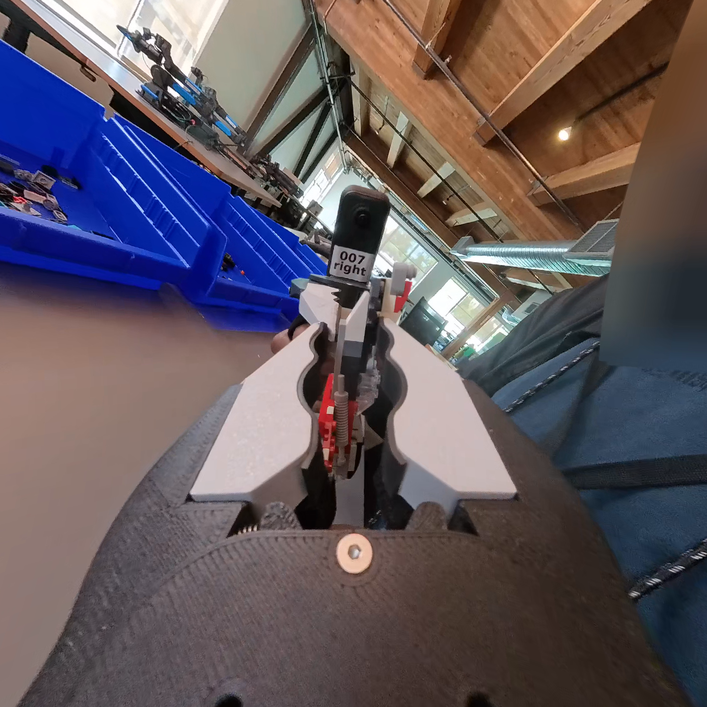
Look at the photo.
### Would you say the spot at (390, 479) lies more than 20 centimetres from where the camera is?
No.

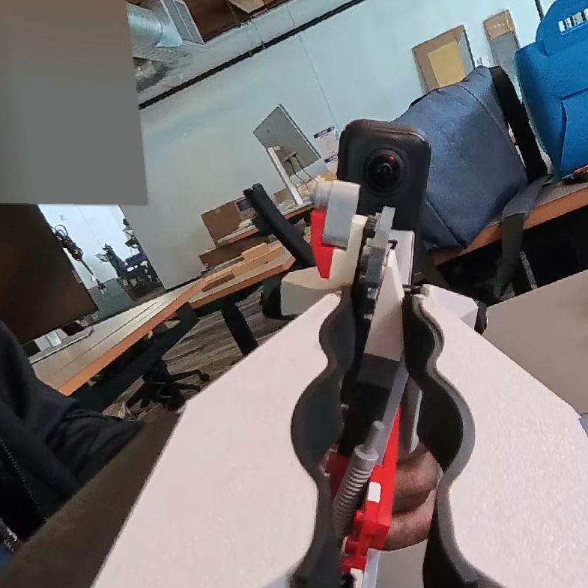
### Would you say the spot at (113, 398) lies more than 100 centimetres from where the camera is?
Yes.

